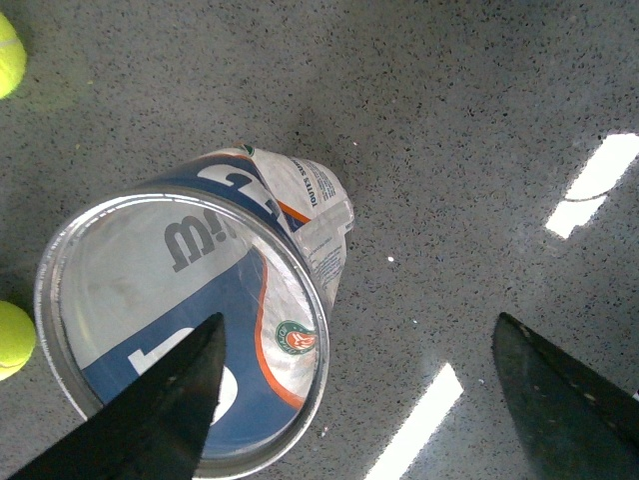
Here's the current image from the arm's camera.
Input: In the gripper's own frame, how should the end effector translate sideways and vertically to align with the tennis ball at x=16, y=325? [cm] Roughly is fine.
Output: 25cm to the left; 15cm down.
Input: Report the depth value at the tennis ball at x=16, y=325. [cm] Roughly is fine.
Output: 32cm.
